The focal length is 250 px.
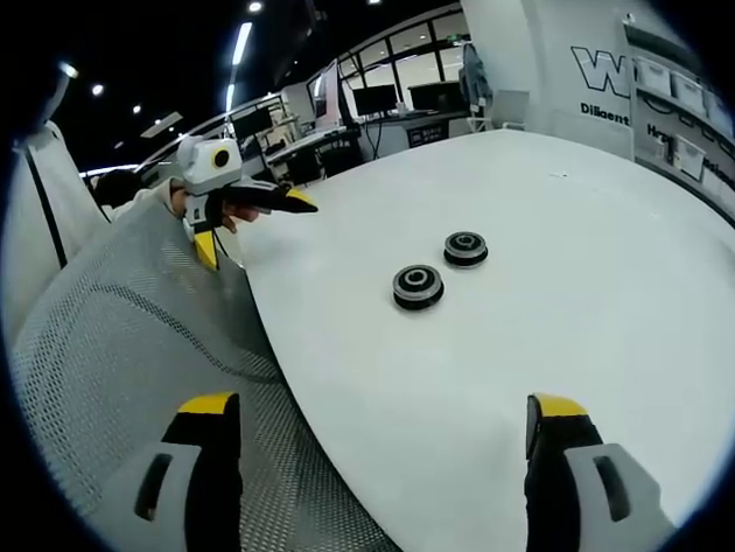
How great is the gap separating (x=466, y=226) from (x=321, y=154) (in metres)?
3.101

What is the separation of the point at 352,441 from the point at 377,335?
0.087 m

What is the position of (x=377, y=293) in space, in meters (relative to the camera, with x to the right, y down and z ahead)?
(0.009, 0.016, 0.232)

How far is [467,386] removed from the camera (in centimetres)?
14.0

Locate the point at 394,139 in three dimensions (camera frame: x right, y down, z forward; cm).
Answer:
(24.0, -125.5, 201.3)

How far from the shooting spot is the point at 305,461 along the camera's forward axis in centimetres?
12.5

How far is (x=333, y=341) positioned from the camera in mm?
199

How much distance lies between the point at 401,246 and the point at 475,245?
88mm

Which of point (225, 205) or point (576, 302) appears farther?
point (225, 205)

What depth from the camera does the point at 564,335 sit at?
0.141 meters

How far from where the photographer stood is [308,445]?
0.446ft

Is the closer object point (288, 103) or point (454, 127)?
point (454, 127)

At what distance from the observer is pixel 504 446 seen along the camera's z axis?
10.2cm

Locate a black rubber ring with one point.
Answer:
(418, 304)

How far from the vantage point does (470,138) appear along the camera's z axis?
2.412ft

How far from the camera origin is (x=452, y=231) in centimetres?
28.3

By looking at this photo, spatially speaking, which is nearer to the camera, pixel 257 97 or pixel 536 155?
pixel 536 155

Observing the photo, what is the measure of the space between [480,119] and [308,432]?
2657mm
